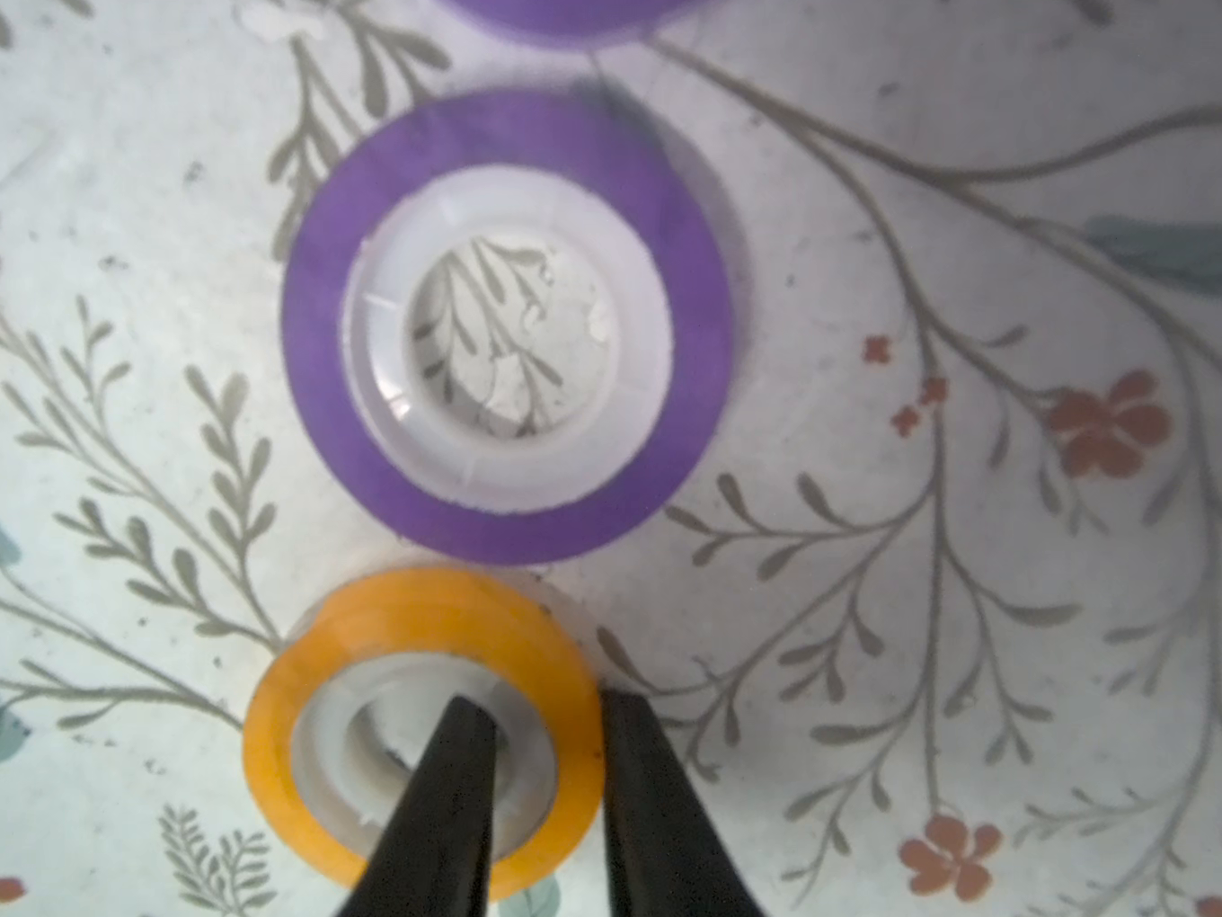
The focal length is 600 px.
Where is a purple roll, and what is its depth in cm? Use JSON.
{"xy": [520, 128], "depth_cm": 6.9}
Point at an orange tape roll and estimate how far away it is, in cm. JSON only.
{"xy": [412, 637], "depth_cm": 8.6}
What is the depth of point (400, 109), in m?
0.074
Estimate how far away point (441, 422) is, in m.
0.083
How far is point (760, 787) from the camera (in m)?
0.102
